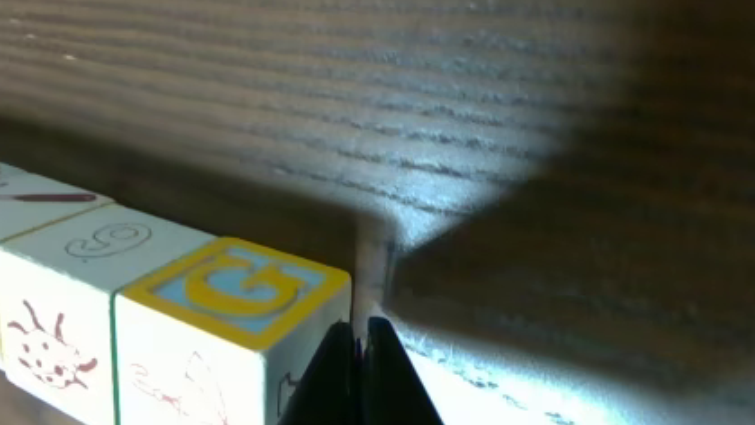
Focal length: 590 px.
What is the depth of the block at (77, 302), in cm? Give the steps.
Actual span ≈ 3.8 cm
Edge pixels: (33, 393), (125, 207)
Span in the image = √((125 - 33)² + (393 - 207)²) = 208 px
Depth = focal length × actual span / span in the image = 590 × 3.8 / 208 = 10.8 cm
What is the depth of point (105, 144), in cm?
13.1
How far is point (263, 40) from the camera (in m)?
0.106
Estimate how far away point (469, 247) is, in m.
0.096
